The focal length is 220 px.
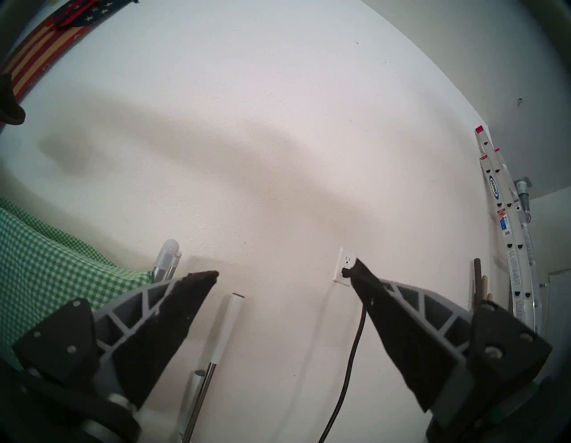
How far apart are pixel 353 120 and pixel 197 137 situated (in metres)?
0.625

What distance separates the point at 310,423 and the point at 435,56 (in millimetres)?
2442

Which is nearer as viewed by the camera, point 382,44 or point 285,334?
point 285,334

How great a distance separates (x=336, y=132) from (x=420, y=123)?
2.181 feet

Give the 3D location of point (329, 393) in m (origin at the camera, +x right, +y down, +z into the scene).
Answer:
(0.136, 0.511, 0.560)

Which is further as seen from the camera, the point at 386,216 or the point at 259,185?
the point at 386,216

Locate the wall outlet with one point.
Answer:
[347,264]

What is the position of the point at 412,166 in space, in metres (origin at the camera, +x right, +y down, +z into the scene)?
(0.609, -0.238, 0.965)

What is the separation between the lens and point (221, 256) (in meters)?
0.539

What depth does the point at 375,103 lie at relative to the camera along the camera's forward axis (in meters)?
0.968

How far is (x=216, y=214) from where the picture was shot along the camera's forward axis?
1.831 ft

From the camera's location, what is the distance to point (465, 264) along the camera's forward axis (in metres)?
0.985

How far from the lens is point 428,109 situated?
3.965ft

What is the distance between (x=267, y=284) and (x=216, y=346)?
19.1cm

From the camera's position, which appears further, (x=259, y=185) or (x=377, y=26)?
(x=377, y=26)

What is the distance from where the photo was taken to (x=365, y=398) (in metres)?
0.592

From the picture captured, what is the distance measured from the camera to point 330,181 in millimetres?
738

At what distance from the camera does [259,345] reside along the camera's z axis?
523 mm
